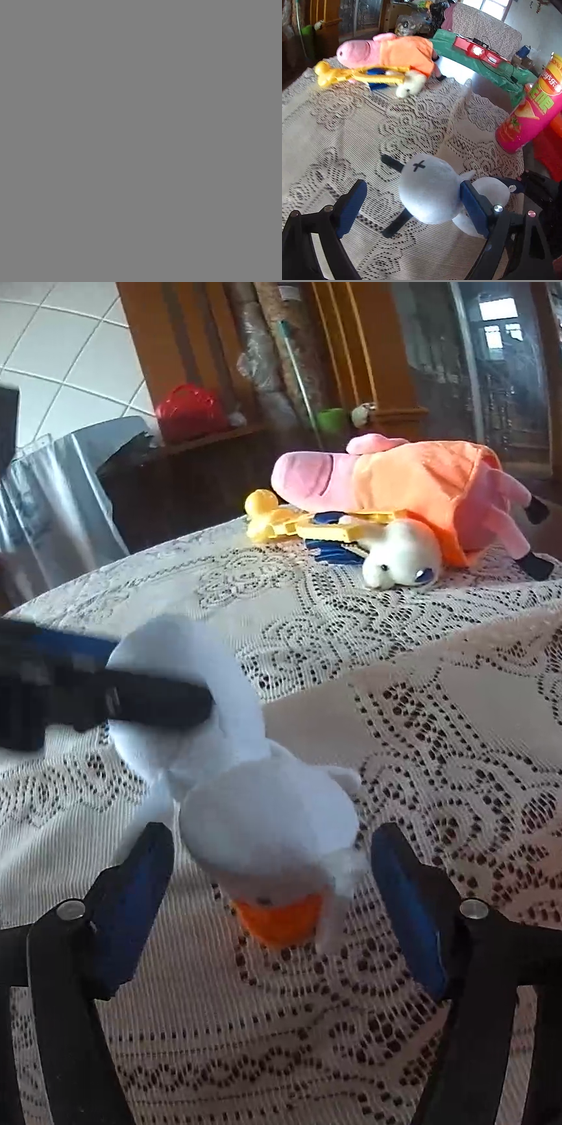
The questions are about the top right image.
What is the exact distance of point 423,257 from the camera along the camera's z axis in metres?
0.102

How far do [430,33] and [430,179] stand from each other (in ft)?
13.916

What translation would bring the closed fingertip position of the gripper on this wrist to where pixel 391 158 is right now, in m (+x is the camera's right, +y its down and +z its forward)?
(-0.027, -0.018, 0.030)

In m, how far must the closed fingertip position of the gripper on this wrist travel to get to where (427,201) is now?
0.037

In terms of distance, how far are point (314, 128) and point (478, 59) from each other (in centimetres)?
114.6

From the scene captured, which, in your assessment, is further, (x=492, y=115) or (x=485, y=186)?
(x=492, y=115)

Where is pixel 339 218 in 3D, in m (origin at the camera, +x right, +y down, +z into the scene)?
(-0.049, 0.047, 0.058)

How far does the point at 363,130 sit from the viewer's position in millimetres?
173

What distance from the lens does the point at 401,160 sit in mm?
163

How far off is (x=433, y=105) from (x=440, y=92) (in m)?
0.058

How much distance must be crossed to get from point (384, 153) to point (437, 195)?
0.299ft

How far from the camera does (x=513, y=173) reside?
20.1 cm

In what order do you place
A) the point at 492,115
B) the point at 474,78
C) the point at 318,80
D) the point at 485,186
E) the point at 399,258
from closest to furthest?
the point at 399,258, the point at 485,186, the point at 318,80, the point at 492,115, the point at 474,78

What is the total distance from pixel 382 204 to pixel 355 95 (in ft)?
0.619

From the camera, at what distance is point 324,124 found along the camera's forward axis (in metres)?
0.160

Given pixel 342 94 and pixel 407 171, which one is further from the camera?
pixel 342 94

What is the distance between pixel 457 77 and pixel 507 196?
1.101 ft

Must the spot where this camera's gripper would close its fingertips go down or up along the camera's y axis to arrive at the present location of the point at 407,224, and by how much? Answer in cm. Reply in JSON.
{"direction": "down", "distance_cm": 4.9}

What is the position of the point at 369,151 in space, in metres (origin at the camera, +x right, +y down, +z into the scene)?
(-0.066, 0.013, 0.158)

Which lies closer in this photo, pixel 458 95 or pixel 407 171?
pixel 407 171

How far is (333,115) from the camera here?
0.568ft

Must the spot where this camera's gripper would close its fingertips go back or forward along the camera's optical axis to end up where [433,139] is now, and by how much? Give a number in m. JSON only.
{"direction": "forward", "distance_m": 0.066}

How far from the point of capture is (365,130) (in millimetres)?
174

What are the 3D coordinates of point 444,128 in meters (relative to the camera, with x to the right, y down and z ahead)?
(0.037, -0.019, 0.214)

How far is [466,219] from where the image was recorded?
114 mm

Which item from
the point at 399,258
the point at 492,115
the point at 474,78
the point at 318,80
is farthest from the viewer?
the point at 474,78

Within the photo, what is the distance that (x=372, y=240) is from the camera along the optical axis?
0.328 feet
